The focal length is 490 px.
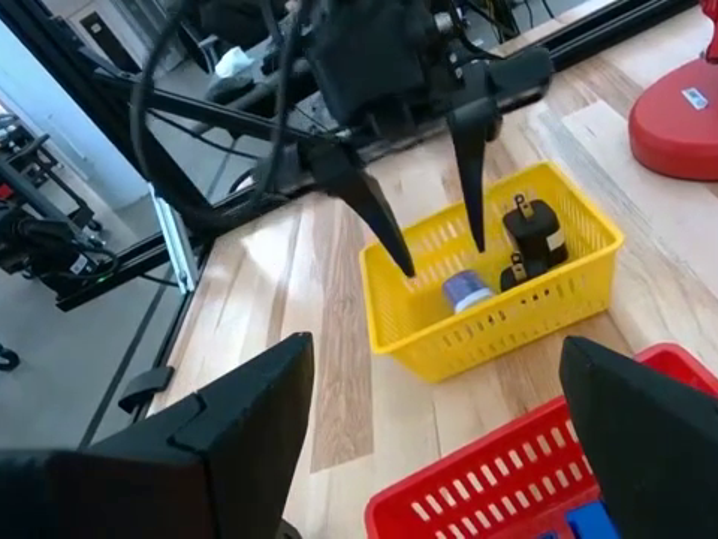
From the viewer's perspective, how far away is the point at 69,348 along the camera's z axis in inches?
109.82

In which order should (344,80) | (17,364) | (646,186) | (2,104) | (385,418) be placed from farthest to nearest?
(2,104), (17,364), (646,186), (385,418), (344,80)

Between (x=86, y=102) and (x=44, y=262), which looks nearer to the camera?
(x=86, y=102)

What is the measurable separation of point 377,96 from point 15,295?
4.641 meters

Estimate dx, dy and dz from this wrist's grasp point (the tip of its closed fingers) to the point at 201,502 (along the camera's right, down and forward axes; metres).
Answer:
(-0.037, 0.009, -0.049)

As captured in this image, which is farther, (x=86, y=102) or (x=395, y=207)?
(x=86, y=102)

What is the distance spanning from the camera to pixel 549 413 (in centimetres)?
20.2

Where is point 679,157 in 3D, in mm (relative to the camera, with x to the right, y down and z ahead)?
(228, -79, 329)

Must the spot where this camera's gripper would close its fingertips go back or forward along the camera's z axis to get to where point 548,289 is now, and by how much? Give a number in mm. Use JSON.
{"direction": "forward", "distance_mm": 152}

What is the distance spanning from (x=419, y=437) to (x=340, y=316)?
0.496 feet

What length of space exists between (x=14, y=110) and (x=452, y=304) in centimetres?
419.2

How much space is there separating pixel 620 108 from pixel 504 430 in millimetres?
370

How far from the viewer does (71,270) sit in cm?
73.2

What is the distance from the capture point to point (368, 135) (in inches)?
11.03

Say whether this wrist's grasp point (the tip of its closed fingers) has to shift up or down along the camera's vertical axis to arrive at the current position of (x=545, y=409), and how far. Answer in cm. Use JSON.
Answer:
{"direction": "down", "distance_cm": 4.1}

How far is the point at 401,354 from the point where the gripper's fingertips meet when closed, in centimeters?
18.0

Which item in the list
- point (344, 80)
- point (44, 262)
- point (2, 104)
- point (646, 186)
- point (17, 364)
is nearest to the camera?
point (344, 80)

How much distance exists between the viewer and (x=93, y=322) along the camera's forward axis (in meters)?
2.882

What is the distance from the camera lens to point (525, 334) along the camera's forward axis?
0.287 m

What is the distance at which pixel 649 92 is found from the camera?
0.386 m

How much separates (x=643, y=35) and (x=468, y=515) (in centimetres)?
54.7

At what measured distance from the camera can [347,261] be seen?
47.9 cm

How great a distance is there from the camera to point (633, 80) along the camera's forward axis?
461 mm

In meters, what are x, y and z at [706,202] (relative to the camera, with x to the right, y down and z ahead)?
(0.234, -0.045, 0.310)

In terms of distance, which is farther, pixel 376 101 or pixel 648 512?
pixel 376 101

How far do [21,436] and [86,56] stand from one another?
237.8cm

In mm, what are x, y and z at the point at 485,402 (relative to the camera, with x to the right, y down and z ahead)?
(76, 80, 288)
